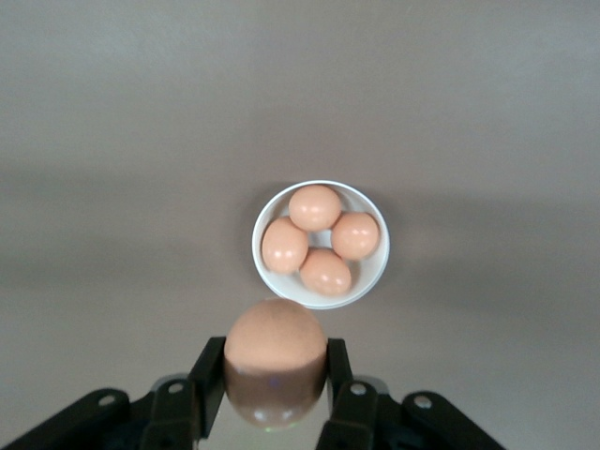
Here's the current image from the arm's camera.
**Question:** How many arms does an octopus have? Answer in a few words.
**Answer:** Eight arms.

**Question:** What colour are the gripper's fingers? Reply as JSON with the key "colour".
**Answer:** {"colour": "black"}

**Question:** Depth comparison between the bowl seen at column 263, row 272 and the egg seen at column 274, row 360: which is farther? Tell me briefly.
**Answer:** The bowl is the farther one.

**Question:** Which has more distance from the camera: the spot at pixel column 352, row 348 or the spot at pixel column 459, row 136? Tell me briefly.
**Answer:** the spot at pixel column 352, row 348

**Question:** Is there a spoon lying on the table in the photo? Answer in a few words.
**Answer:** No, there isn't.

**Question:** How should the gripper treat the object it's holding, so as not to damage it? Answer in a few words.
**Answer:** Grip gently and don't drop it.

